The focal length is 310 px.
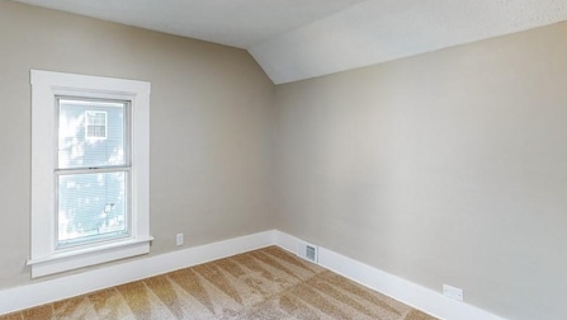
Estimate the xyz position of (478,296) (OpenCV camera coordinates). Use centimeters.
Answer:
(133, 93, 246)

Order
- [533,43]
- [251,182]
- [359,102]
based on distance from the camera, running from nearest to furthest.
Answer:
[533,43], [359,102], [251,182]

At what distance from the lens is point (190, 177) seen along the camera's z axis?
323 cm

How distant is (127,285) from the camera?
2784 millimetres

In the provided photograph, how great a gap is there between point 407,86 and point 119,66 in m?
2.53

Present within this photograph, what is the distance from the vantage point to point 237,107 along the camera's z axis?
3576 mm

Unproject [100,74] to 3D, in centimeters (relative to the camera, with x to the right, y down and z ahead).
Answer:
(-162, -76, 253)

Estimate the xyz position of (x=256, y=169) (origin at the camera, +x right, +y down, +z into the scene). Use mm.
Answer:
(-358, 103, 3830)

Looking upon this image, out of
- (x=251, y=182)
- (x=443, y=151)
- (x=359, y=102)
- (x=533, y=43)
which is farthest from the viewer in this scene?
(x=251, y=182)

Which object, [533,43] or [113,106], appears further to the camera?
[113,106]

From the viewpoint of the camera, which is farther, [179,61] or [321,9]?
[179,61]

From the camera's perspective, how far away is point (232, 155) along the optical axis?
3566mm

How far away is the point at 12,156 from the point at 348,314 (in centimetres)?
287

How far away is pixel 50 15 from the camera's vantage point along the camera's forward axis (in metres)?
2.25

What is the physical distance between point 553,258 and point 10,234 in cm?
372

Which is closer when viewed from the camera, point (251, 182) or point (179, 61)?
point (179, 61)

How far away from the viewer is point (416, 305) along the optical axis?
2751 mm

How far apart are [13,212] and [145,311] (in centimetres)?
129

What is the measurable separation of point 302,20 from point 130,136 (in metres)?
1.92

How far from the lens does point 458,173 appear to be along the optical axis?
2529mm

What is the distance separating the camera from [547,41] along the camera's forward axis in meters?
2.09

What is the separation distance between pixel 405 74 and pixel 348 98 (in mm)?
587

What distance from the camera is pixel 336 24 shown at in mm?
2700
